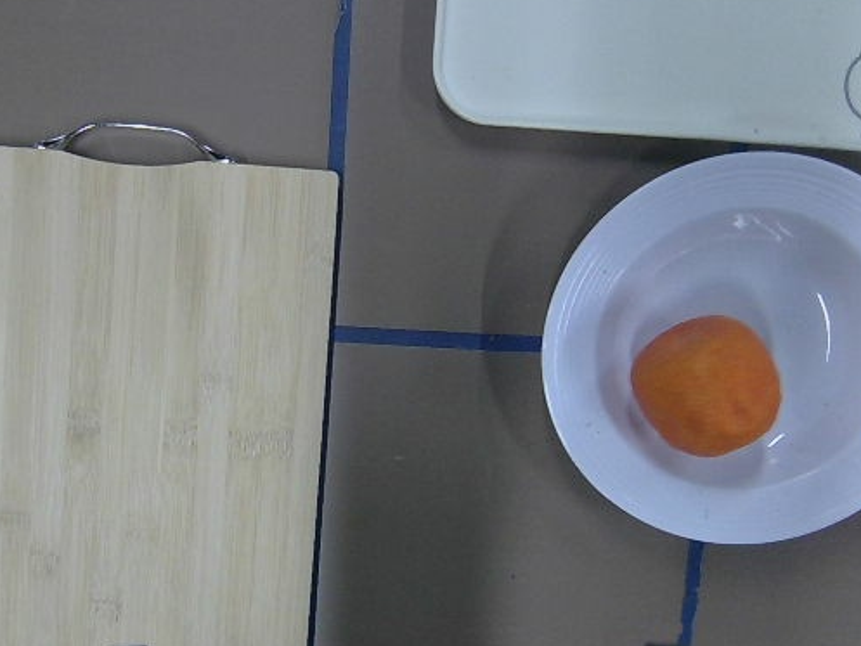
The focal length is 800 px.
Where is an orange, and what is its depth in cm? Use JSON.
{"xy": [705, 380], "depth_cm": 45.1}
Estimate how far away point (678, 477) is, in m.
0.471
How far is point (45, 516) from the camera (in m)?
0.473
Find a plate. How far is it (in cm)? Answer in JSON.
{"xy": [759, 238], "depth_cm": 46.6}
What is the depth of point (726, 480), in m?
0.481
